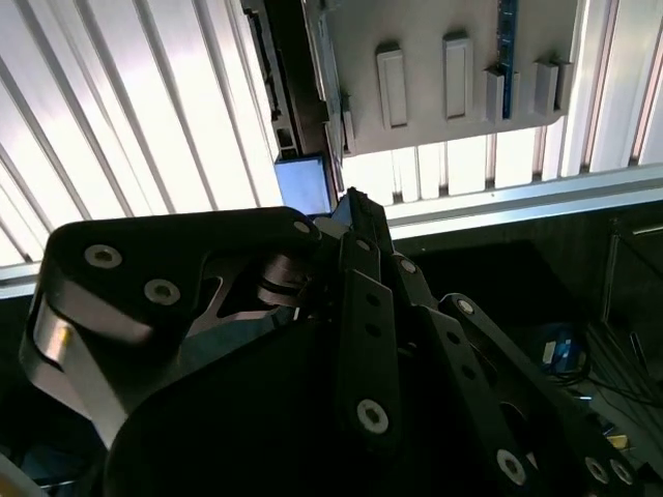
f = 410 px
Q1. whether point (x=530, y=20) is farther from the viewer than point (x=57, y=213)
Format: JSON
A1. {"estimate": false}

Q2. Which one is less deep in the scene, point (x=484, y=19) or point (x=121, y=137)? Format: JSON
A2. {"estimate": "point (x=484, y=19)"}

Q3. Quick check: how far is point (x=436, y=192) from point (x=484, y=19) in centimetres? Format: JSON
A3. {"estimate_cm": 13.4}

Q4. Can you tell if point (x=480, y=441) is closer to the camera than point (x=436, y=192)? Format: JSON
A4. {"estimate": true}

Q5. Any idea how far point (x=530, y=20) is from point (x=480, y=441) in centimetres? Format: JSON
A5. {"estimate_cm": 29.6}

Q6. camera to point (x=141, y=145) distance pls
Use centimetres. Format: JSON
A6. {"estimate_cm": 33.3}

